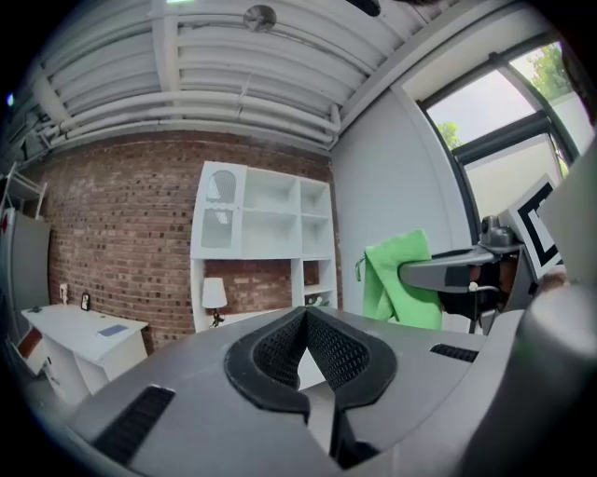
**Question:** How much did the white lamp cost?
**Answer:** Can't tell from the photo.

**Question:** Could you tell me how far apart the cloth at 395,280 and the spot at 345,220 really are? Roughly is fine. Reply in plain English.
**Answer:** Estimated: 137 centimeters.

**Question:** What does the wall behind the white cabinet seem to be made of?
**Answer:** It seems to be made of brick.

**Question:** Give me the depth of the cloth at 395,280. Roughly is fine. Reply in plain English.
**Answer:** The depth is 16 centimeters.

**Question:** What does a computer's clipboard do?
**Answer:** It temporarily holds copied or cut data so that it can be pasted elsewhere.

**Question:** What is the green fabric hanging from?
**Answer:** The other gripper, on the right.

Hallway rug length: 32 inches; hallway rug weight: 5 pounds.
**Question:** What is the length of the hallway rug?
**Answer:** 32 inches.

